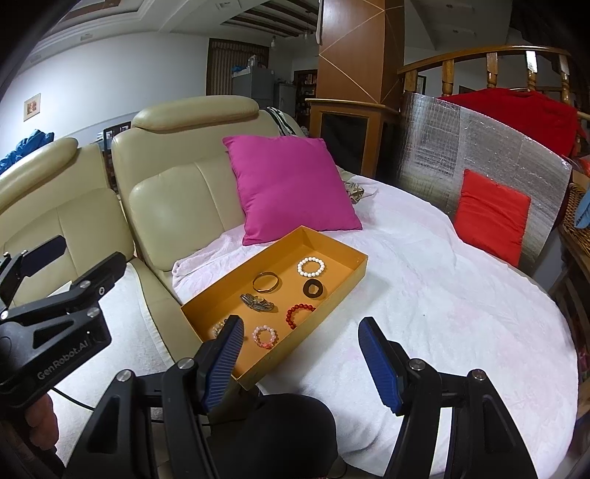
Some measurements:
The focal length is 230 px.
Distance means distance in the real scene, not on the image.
distance from pixel x=277, y=348 to pixel x=471, y=153 is roughly 122.2cm
Checking pixel x=256, y=206 against pixel x=283, y=314, the one with less depth is pixel x=283, y=314.
Measured from the camera, pixel x=312, y=163 is 67.5cm away.
From pixel x=256, y=206 to pixel x=312, y=163 it is 23.6cm.
Of pixel x=471, y=153 and pixel x=278, y=227, the more remote from the camera is pixel x=471, y=153.
Comparing pixel x=392, y=318 and pixel x=277, y=348, the smaller distance from the camera belongs to pixel x=277, y=348.
